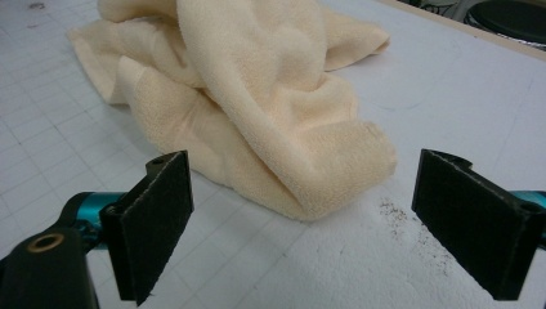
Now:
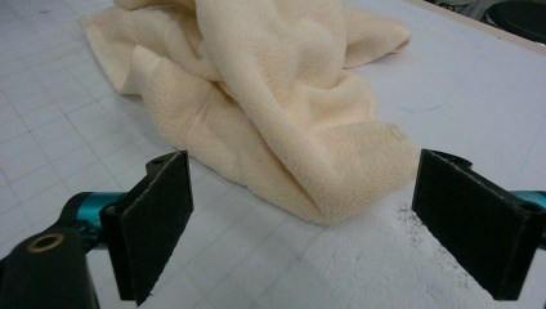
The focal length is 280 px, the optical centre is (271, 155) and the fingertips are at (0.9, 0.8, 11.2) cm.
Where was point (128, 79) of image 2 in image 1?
[115, 89]
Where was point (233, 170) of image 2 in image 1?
[219, 172]
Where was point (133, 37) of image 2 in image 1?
[120, 49]
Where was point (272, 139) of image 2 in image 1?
[254, 141]
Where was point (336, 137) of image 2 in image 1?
[317, 137]
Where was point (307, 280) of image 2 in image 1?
[292, 275]
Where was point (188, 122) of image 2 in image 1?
[175, 129]
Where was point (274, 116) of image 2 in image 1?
[255, 119]
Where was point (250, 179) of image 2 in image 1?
[236, 181]
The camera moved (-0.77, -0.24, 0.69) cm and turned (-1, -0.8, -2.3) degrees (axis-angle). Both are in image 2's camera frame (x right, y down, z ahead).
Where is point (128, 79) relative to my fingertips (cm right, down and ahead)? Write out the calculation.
Same point in image 1: (115, 89)
Lens distortion: small
Without the rotation = (115, 89) rotated by (1, 0.8, 2.3) degrees = (122, 78)
Parallax in x = 122 - 128 = -6 px, too small to triangulate
Depth by eye ≈ 20.9 cm
Right of the camera = (x - centre x) · depth / focal length = (128 - 271) · 20.9 / 280 = -10.7 cm
Down from the camera = (y - centre y) · depth / focal length = (79 - 155) · 20.9 / 280 = -5.7 cm
Offset = (right, down, depth) - fingertips = (-10.7, -5.7, 20.9) - (0.9, 0.8, 11.2) = (-11.6, -6.5, 9.7) cm
Is that point where the fingertips would close? no
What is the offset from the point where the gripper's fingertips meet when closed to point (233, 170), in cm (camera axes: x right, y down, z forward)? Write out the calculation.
Same point in image 1: (219, 172)
Lens distortion: small
Without the rotation = (219, 172) rotated by (1, 0.8, 2.3) degrees = (223, 165)
Parallax in x = 223 - 233 = -10 px
Pixels from centre = 223 - 271 = -48 px
Depth = (focal length · move right - pixels from centre · move ahead) / parallax = (280 · (-0.77) - (-48) · 0.69) / (-10) = (-215.6 - (-33.12)) / (-10) = -182.48 / (-10) = 18.2 cm
Right of the camera = (x - centre x) · depth / focal length = (233 - 271) · 18.2 / 280 = -2.5 cm
Down from the camera = (y - centre y) · depth / focal length = (170 - 155) · 18.2 / 280 = 1.0 cm
Offset = (right, down, depth) - fingertips = (-2.5, 1.0, 18.2) - (0.9, 0.8, 11.2) = (-3.4, 0.2, 7.0) cm
Is that point where the fingertips would close? no
